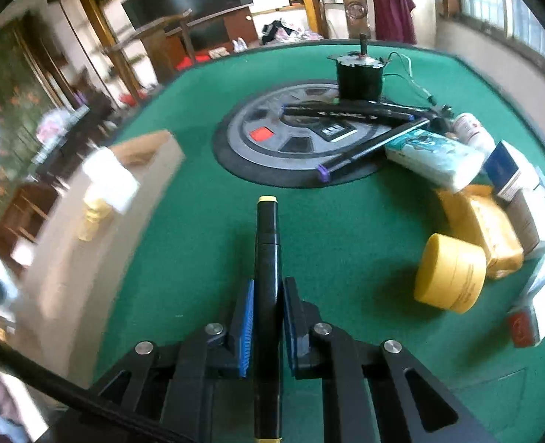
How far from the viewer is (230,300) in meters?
0.14

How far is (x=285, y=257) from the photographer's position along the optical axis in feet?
0.48

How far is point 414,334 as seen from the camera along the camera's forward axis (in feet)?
0.33

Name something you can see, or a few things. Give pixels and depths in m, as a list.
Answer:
- green table (352, 226): 0.148 m
- yellow tub (450, 278): 0.081 m
- black marker (267, 237): 0.121 m
- box (93, 222): 0.213 m

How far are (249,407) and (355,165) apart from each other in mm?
187

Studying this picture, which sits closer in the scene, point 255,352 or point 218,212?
point 255,352

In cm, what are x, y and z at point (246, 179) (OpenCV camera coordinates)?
(-2.3, -3.6, 19.5)

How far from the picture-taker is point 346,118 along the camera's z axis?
21.4cm

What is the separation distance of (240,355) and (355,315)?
0.251 ft

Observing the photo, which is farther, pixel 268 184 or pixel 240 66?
pixel 240 66

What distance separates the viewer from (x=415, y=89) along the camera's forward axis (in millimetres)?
239

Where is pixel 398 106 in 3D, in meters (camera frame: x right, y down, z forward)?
(0.133, -0.121, 0.192)

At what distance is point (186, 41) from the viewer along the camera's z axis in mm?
764

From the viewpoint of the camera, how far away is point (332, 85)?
270mm

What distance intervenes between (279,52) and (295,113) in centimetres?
34.9

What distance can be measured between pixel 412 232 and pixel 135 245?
0.23 meters

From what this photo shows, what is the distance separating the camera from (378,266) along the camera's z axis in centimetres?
12.8

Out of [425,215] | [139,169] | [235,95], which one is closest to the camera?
[425,215]
